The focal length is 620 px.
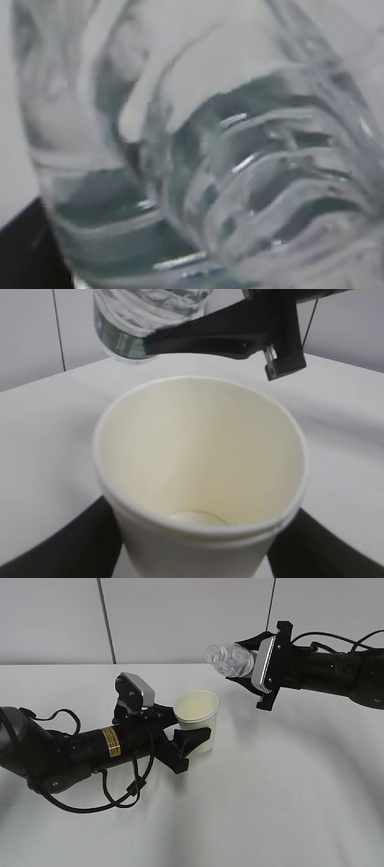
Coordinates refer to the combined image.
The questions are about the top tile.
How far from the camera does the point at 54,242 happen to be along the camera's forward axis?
0.316ft

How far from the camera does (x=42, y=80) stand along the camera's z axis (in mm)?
304

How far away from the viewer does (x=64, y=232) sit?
0.326 feet

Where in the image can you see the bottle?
(224, 159)

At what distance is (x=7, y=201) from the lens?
0.278 metres

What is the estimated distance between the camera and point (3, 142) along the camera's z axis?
28.8 cm
